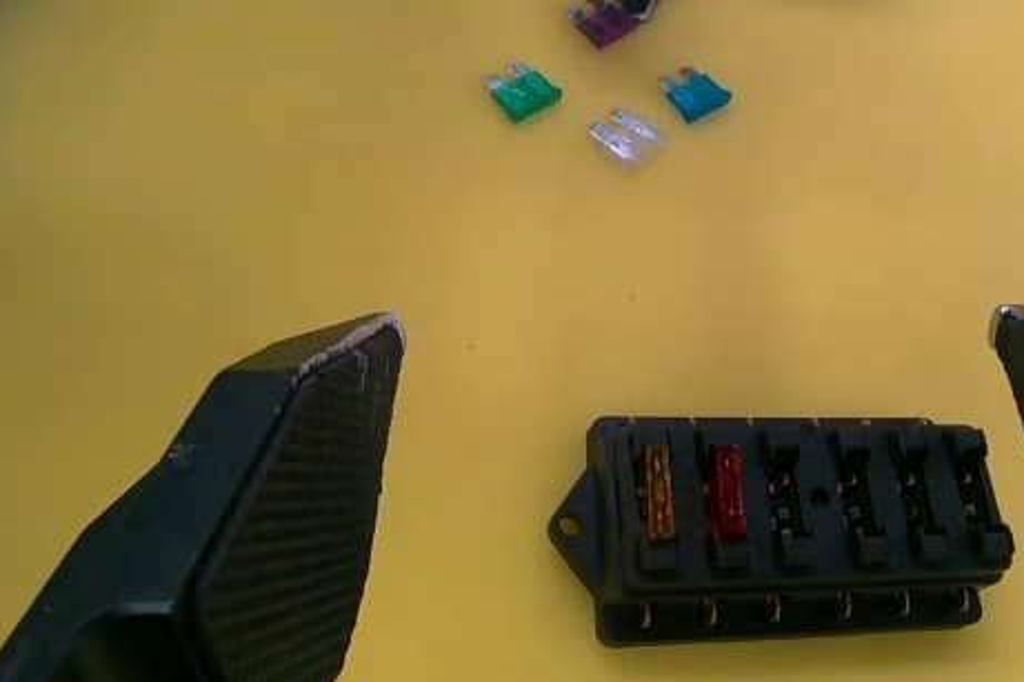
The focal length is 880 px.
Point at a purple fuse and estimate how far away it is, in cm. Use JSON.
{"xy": [605, 23], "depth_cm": 27.6}
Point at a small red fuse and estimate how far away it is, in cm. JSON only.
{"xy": [658, 456], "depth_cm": 18.3}
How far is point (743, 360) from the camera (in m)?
0.23
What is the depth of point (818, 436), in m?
0.20
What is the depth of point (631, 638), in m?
0.18
